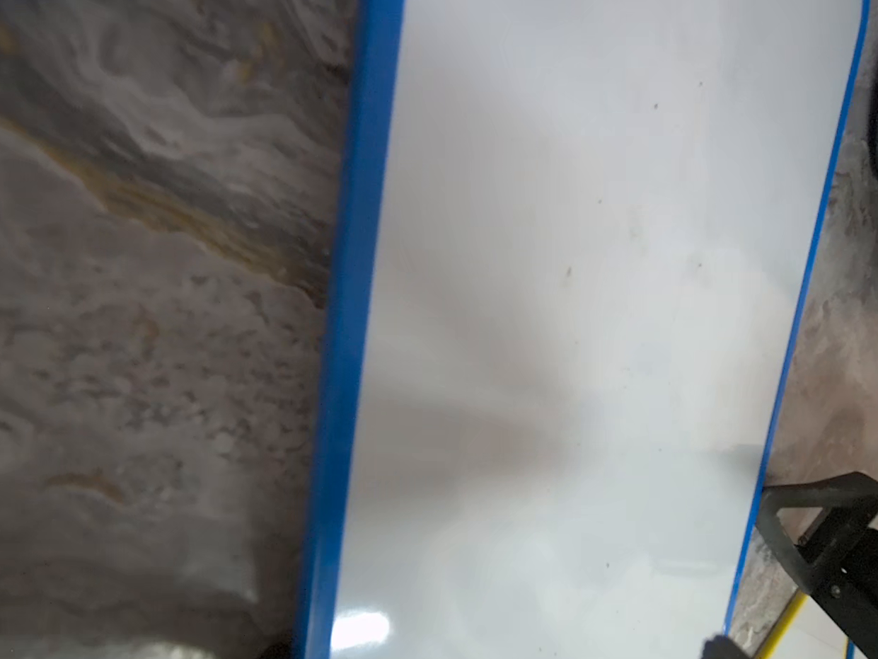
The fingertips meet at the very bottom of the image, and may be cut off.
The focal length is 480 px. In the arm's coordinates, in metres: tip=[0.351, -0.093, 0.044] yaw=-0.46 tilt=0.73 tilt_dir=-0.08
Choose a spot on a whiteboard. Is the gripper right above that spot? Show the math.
Whiteboard: at (568, 323)
Going straight down, the gripper lands at: (433, 595)
Offset right in the image ≈ 0.036 m
Offset up in the image ≈ 0.060 m
Image right, in the arm's axes = (cos(yaw), sin(yaw)) = (cos(-0.46), sin(-0.46)) = (0.896, -0.444)
Image up, in the arm's axes = (-sin(yaw), cos(yaw)) = (0.444, 0.896)
Move = offset right * image right + offset up * image up = 0.036 * (0.896, -0.444) + 0.060 * (0.444, 0.896) = (0.059, 0.038) m
Goal = tip + move = (0.351, -0.093) + (0.059, 0.038) = (0.410, -0.055) m
Distance to move = sqrt(0.059^2 + 0.038^2) = 0.070 m
Lined up (within 0.02 m)? 0.070 >= 0.02, so no
